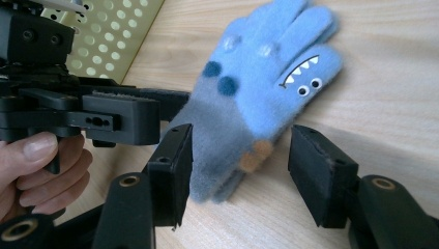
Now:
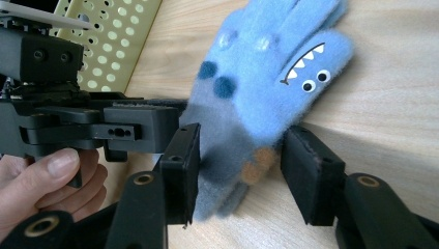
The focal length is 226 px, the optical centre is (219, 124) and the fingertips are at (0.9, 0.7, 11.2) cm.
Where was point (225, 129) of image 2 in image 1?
[226, 123]
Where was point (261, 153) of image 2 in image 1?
[259, 144]
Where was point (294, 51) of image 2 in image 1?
[292, 60]
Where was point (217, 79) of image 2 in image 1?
[222, 78]
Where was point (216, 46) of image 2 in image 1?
[221, 48]
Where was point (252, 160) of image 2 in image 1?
[250, 150]
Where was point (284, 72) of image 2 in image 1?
[282, 77]
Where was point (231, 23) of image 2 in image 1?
[235, 29]
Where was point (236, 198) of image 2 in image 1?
[231, 186]
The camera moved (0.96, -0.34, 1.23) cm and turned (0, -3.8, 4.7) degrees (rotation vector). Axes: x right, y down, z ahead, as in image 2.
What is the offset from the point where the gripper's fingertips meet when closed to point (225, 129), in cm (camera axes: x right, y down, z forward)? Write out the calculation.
Match in image 1: (226, 123)
Lens distortion: small
Without the rotation = (226, 123) rotated by (0, 3.8, -4.7) degrees = (241, 122)
Parallax in x = 241 - 225 = 16 px
Pixels from centre = 241 - 219 = 22 px
Depth = (focal length × move right - pixels from centre × move ahead) / parallax = (226 × 0.96 - 22 × 1.23) / 16 = (216.96 - 27.06) / 16 = 189.9 / 16 = 11.9 cm
Right of the camera = (x - centre x) × depth / focal length = (225 - 219) × 11.9 / 226 = 0.3 cm
Down from the camera = (y - centre y) × depth / focal length = (129 - 124) × 11.9 / 226 = 0.3 cm
Offset = (right, down, depth) - fingertips = (0.3, 0.3, 11.9) - (0.9, 0.7, 11.2) = (-0.6, -0.4, 0.7) cm
If I closed now, would that point be between the fingertips? maybe
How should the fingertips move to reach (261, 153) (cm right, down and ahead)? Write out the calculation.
Match in image 1: (259, 144)
Lens distortion: small
Without the rotation = (259, 144) rotated by (0, 3.8, -4.7) degrees = (276, 140)
Parallax in x = 276 - 261 = 15 px
Pixels from centre = 276 - 219 = 57 px
Depth = (focal length × move right - pixels from centre × move ahead) / parallax = (226 × 0.96 - 57 × 1.23) / 15 = (216.96 - 70.11) / 15 = 146.85 / 15 = 9.8 cm
Right of the camera = (x - centre x) × depth / focal length = (261 - 219) × 9.8 / 226 = 1.8 cm
Down from the camera = (y - centre y) × depth / focal length = (153 - 124) × 9.8 / 226 = 1.3 cm
Offset = (right, down, depth) - fingertips = (1.8, 1.3, 9.8) - (0.9, 0.7, 11.2) = (0.9, 0.6, -1.4) cm
If I closed now, would that point be between the fingertips? yes
